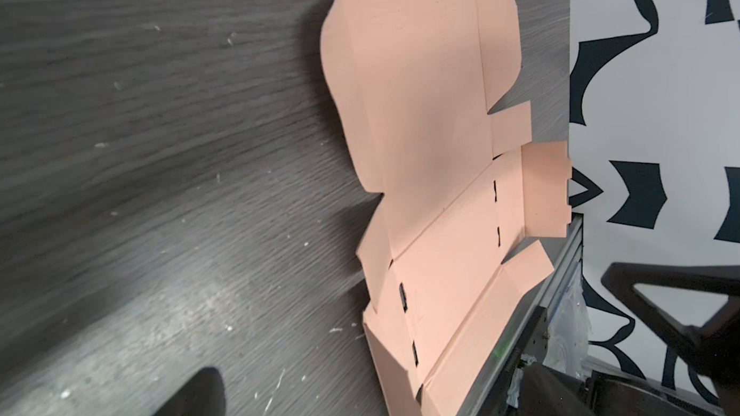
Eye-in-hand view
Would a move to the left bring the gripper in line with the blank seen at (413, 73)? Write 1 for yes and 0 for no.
0

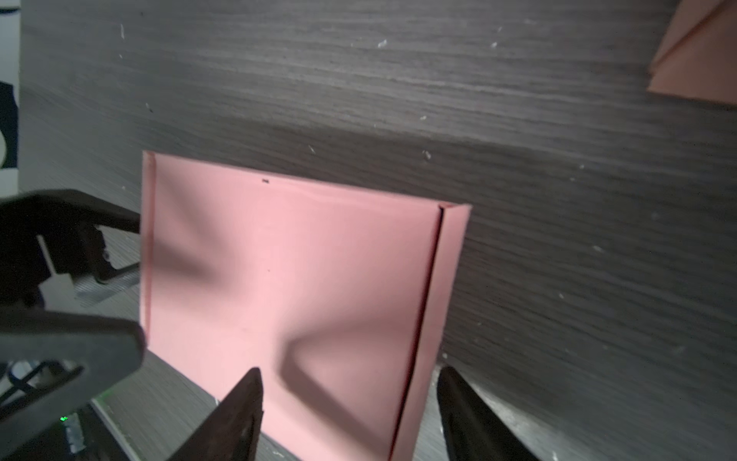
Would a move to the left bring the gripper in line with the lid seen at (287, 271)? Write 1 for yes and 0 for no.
1

